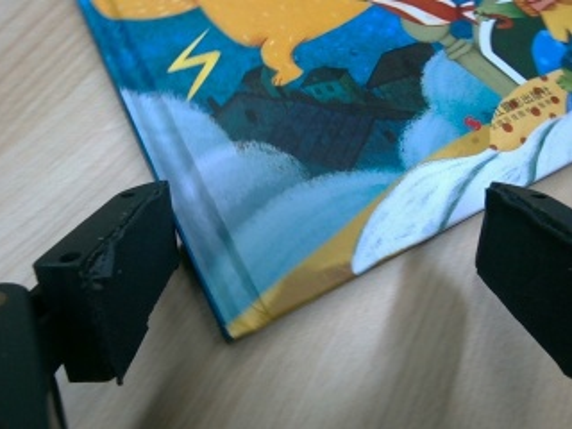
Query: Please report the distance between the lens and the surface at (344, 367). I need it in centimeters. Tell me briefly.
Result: Along the camera's viewing axis, the surface at (344, 367) is 11.6 cm out.
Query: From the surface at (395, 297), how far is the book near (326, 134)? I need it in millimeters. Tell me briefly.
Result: From the surface at (395, 297) to the book near (326, 134) it is 59 mm.
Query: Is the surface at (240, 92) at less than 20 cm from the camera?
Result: Yes
